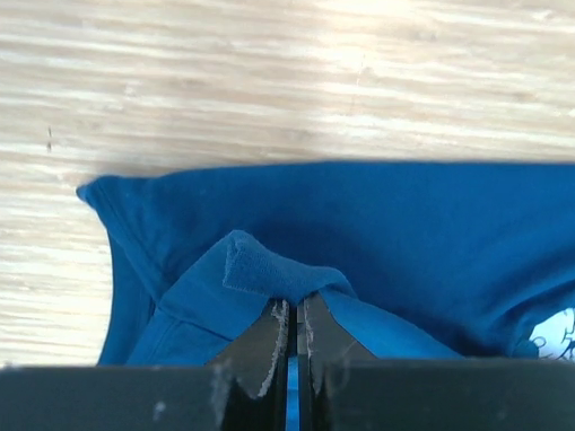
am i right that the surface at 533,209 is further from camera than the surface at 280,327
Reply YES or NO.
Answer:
YES
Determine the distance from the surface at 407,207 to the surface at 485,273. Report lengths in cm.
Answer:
about 6.7 centimeters
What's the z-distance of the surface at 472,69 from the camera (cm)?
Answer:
about 25.5 centimeters
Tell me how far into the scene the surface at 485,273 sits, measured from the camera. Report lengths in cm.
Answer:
about 27.3 centimeters
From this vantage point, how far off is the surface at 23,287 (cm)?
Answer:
about 28.3 centimeters
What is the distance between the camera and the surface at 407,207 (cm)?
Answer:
about 26.8 centimeters
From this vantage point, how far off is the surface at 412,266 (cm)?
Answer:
about 27.4 centimeters
